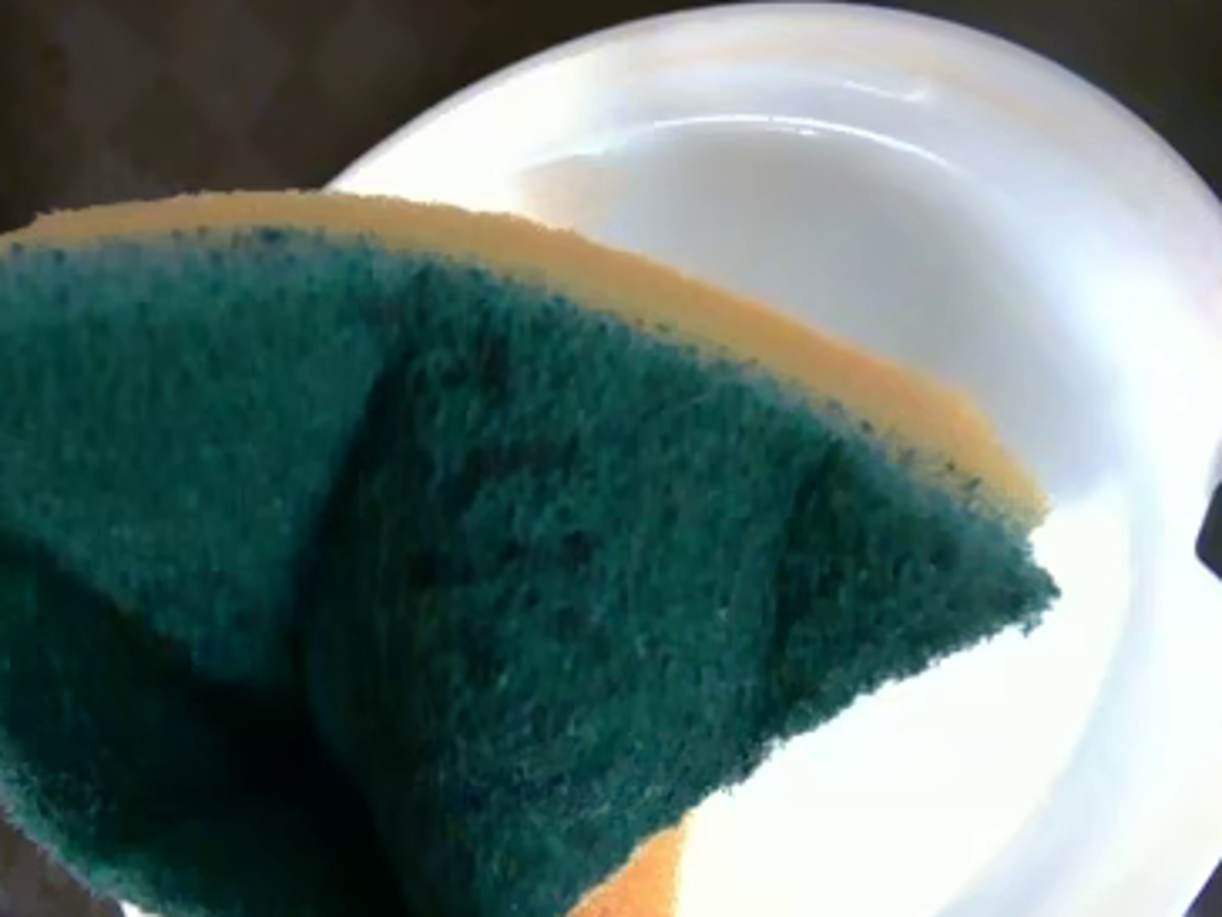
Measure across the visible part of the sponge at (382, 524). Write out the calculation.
True size ≈ 6.2 cm
Endpoints: (24, 828), (675, 277)
Size in the image = √((675 − 24)² + (828 − 277)²) = 853 px
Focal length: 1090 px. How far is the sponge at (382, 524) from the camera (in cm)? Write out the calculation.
Distance = focal length × true size ÷ size in the image = 1090 × 6.2 ÷ 853 = 7.9 cm
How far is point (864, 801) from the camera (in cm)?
19.3
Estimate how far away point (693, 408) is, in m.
0.070
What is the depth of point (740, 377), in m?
0.070
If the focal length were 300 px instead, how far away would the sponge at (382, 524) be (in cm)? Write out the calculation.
Distance = focal length × true size ÷ size in the image = 300 × 6.2 ÷ 853 = 2.2 cm
